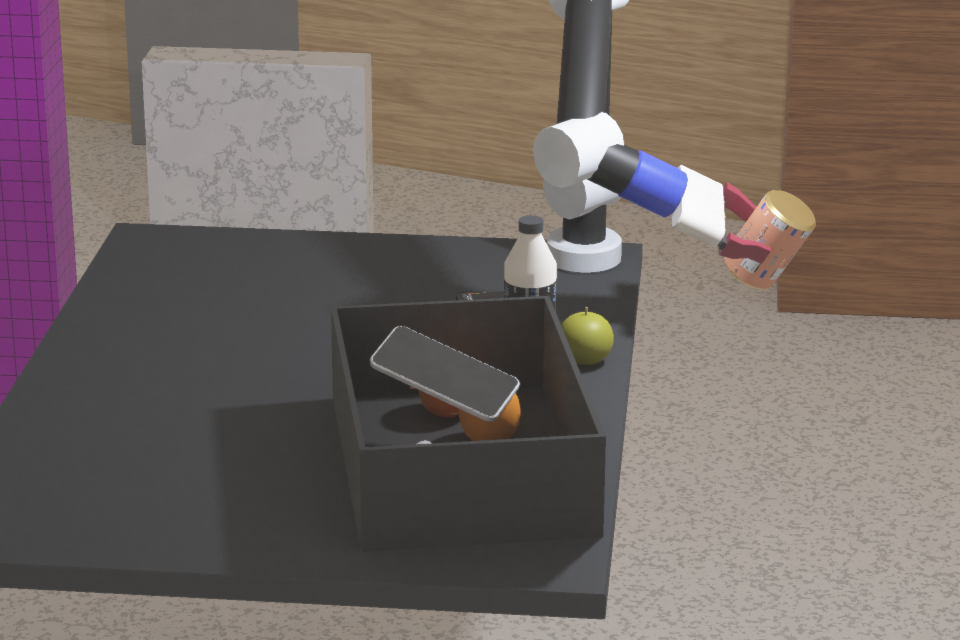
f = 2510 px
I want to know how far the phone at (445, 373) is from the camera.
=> approximately 9 ft
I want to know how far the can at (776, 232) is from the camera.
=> approximately 10 ft
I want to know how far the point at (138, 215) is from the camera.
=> approximately 19 ft
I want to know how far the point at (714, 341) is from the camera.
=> approximately 17 ft
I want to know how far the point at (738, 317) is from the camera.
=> approximately 17 ft
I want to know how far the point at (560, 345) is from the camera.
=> approximately 9 ft
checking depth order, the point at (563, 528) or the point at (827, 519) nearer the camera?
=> the point at (563, 528)
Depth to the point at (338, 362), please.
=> approximately 9 ft
